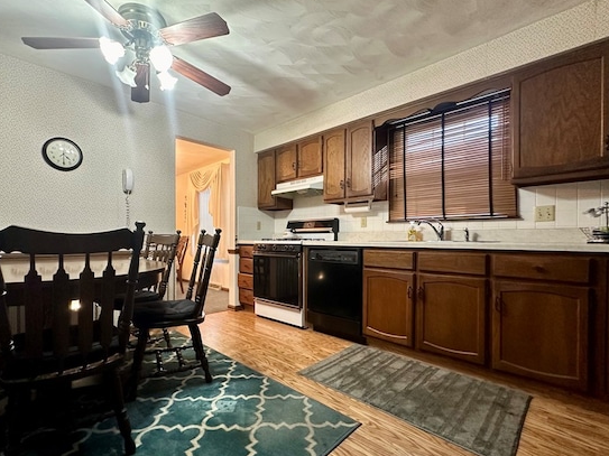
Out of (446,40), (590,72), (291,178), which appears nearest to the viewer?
(590,72)

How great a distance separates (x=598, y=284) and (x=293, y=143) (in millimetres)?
3116

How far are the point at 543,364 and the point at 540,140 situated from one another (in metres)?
1.45

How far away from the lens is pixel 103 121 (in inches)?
115

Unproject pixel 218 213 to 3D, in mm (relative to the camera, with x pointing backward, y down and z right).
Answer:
(-5383, -252, -1609)

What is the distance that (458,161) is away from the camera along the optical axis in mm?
2761

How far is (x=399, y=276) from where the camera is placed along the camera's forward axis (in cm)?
237

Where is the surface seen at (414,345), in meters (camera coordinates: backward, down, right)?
(-2.26, 0.91, 0.83)

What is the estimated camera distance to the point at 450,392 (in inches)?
70.4

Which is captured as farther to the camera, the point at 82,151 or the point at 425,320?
the point at 82,151

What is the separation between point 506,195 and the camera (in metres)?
2.49

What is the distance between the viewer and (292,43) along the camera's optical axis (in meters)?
2.34

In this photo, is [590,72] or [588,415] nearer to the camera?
[588,415]

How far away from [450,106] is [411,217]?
1024 mm

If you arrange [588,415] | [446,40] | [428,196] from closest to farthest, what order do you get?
[588,415] < [446,40] < [428,196]

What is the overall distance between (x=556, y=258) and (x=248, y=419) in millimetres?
1941

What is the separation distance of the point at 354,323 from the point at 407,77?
7.43 ft

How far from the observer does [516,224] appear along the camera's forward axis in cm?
244

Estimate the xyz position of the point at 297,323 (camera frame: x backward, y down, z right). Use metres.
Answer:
(-3.05, 1.01, -0.08)

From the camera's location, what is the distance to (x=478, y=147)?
266cm

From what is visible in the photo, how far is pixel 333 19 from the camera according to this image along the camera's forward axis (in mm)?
2106

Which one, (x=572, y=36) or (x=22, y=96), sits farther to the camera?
(x=22, y=96)

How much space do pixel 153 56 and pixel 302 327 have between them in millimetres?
2574
